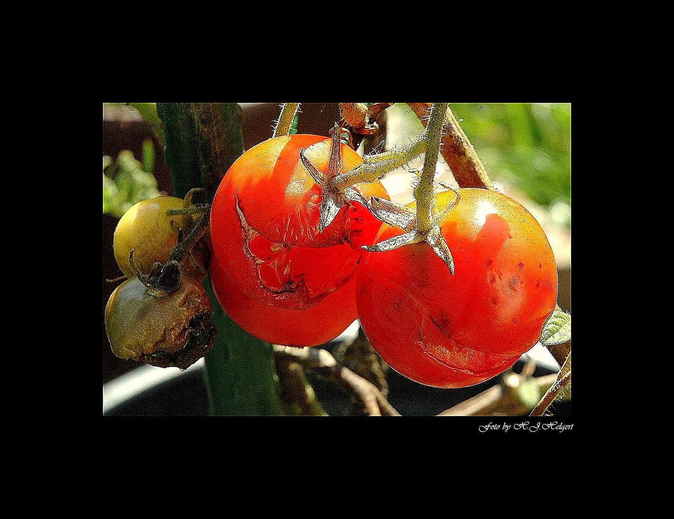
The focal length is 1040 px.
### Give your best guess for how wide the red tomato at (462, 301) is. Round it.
6 cm

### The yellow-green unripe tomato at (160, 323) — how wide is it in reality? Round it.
3 cm

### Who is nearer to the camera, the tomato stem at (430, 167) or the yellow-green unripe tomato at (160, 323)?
The tomato stem

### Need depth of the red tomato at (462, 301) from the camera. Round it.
31 cm

